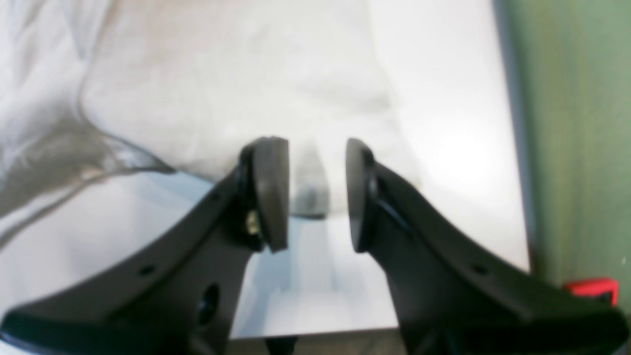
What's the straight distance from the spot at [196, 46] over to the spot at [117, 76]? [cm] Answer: Approximately 4.3 cm.
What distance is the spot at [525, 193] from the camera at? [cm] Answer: Approximately 14.2 cm.
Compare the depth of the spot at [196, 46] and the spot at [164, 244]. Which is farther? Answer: The spot at [196, 46].
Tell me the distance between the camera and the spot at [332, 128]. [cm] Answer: Approximately 15.3 cm.
